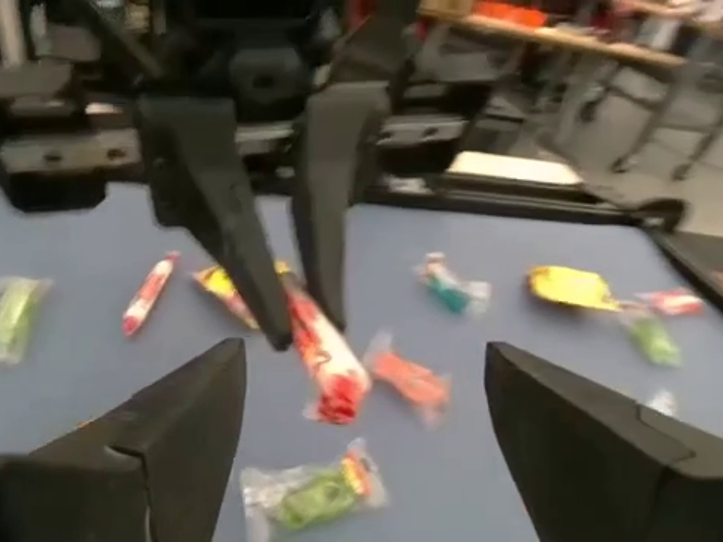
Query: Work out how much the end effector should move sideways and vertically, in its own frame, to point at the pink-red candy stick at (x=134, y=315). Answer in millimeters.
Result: Left 139 millimeters; down 88 millimeters.
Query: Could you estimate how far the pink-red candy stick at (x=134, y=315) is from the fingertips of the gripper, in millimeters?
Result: Around 264 millimeters.
